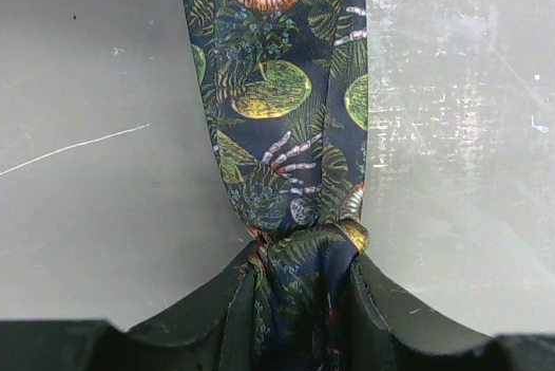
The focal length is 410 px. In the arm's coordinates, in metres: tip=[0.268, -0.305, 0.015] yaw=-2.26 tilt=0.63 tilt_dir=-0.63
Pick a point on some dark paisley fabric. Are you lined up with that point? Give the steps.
Dark paisley fabric: pixel (275, 12)
Where the gripper would land if lowered straight down: (303, 251)
Gap right in the picture ≈ -0.007 m
Gap up in the picture ≈ 0.080 m
Picture right, in the arm's axes = (cos(yaw), sin(yaw)) = (cos(-2.26), sin(-2.26)) = (-0.636, -0.772)
Picture up, in the arm's axes = (-sin(yaw), cos(yaw)) = (0.772, -0.636)
Move = gap right × picture right + gap up × picture up = -0.007 × (-0.636, -0.772) + 0.080 × (0.772, -0.636) = (0.066, -0.045) m
Goal = tip + move = (0.268, -0.305) + (0.066, -0.045) = (0.334, -0.350) m
Length of the move = √(0.066² + (-0.045)²) = 0.080 m
Lined up (within 0.02 m)? 0.080 ≥ 0.02, so no
